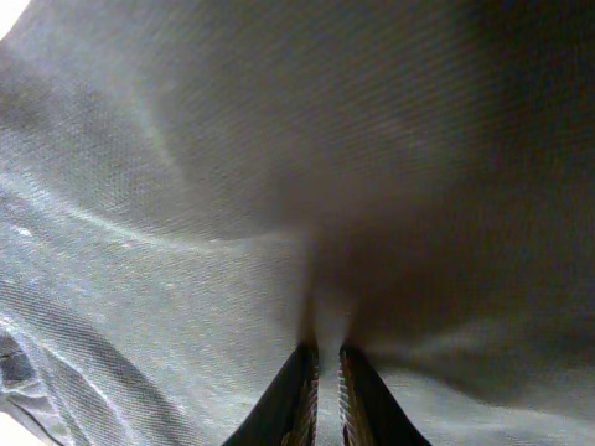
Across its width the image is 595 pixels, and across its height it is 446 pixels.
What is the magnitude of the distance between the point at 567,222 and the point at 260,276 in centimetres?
7.0

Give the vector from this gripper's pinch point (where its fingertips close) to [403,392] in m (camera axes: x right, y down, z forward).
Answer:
(0.021, 0.010, 0.008)

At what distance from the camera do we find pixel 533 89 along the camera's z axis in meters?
0.065

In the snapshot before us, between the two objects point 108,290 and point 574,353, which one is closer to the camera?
point 574,353

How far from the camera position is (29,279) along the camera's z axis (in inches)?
5.64

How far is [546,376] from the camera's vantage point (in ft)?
0.302

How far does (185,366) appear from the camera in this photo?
0.133 meters

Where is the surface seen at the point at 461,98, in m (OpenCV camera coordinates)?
(0.029, -0.022, 0.069)

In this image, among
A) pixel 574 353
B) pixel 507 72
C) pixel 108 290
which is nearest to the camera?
pixel 507 72

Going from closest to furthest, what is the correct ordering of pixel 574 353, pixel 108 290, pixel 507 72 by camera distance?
pixel 507 72, pixel 574 353, pixel 108 290

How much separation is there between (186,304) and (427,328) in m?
0.068

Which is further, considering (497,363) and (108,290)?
(108,290)

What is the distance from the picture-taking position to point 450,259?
86mm

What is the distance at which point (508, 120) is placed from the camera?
2.70 inches

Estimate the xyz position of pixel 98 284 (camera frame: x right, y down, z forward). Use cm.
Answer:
(-6.3, 2.0, 13.3)

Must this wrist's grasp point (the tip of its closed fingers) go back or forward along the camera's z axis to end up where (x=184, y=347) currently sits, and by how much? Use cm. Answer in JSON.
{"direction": "forward", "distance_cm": 3.5}

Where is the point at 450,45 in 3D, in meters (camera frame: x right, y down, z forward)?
(0.026, -0.030, 0.065)

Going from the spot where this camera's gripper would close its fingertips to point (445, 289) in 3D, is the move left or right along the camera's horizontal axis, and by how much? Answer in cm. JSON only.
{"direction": "right", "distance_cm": 2.7}

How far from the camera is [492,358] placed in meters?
0.094

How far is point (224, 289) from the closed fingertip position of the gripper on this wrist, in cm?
3.4

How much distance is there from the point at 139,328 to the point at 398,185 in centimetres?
10.1

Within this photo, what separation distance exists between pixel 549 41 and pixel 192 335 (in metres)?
0.115

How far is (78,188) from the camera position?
111 millimetres

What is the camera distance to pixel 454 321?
92mm

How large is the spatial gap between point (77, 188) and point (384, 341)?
0.295ft

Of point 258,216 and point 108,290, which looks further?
point 108,290

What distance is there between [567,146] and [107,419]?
0.186 metres
